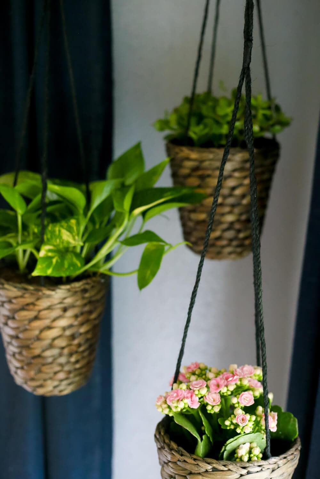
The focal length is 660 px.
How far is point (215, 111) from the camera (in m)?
0.894
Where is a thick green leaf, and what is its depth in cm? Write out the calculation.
Pixel: (156, 198)
Edge pixels: (131, 205), (192, 190)
Apparent span = sqrt((192 - 131)^2 + (205 - 190)^2) = 63 px
True span: about 8.0 cm
Depth = focal length * true span / apparent span = 660 * 8.0 / 63 = 83.8 cm
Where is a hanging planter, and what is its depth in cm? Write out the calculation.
Pixel: (229, 196)
Edge pixels: (219, 258), (223, 148)
Apparent span = sqrt((223 - 219)^2 + (258 - 148)^2) = 110 px
True span: about 14.6 cm
Depth = focal length * true span / apparent span = 660 * 14.6 / 110 = 87.6 cm
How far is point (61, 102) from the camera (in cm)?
103.3
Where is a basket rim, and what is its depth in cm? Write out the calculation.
Pixel: (222, 461)
Edge pixels: (155, 433), (299, 450)
Apparent span = sqrt((299 - 155)^2 + (450 - 433)^2) = 145 px
True span: about 14.4 cm
Depth = focal length * true span / apparent span = 660 * 14.4 / 145 = 65.5 cm
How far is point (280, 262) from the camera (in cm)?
112.4
